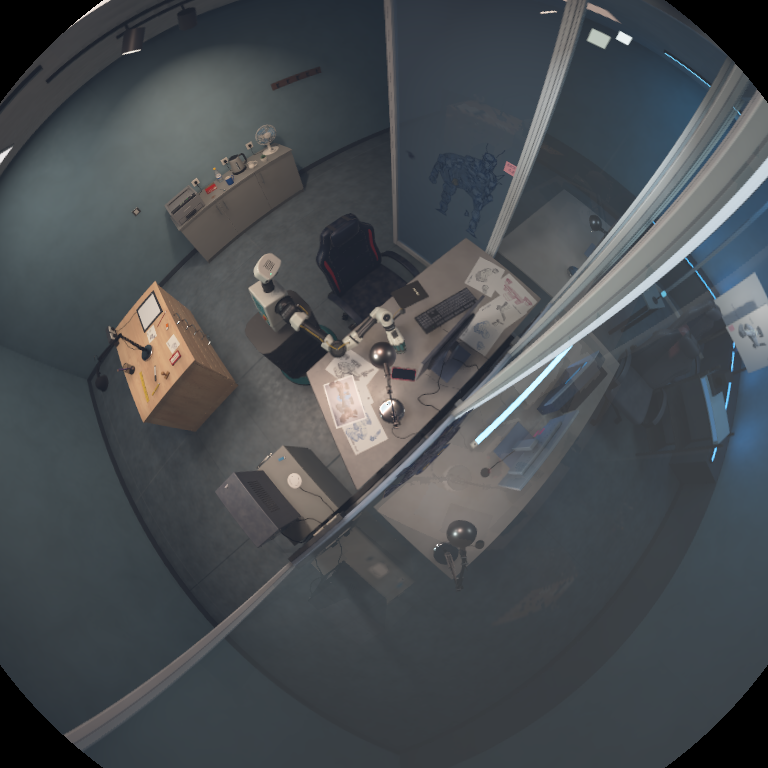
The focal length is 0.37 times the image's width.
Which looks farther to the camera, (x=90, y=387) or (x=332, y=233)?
(x=90, y=387)

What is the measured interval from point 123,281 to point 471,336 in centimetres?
397.8

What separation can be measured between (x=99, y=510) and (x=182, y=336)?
214.5 centimetres

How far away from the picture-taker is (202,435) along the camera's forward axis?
7.969 ft

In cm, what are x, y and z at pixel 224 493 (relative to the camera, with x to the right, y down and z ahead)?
(-88.6, 60.8, 134.4)

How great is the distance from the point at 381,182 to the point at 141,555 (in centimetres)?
523.5

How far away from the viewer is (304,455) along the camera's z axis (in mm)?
2040

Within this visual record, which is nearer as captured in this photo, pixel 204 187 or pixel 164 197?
pixel 164 197

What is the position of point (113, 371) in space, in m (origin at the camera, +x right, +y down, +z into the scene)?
(-3.698, -0.171, 2.681)

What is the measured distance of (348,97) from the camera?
254.5cm

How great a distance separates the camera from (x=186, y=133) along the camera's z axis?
166.5 cm

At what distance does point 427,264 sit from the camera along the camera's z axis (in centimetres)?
270.7

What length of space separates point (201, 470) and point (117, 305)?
2516mm

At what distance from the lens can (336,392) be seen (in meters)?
1.702

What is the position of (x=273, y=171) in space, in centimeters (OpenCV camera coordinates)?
(-130.7, -251.4, 256.6)

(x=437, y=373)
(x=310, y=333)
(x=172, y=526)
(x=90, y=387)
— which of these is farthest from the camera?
(x=90, y=387)

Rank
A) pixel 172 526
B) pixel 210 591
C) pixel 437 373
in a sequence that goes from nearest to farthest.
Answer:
pixel 437 373 < pixel 210 591 < pixel 172 526

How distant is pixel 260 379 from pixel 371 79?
4.413 metres

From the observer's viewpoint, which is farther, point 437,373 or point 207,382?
point 207,382

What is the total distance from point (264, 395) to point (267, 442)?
436 millimetres

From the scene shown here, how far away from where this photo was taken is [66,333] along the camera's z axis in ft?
6.431

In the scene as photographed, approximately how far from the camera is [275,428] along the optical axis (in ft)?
7.941

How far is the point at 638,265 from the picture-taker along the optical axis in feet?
0.833
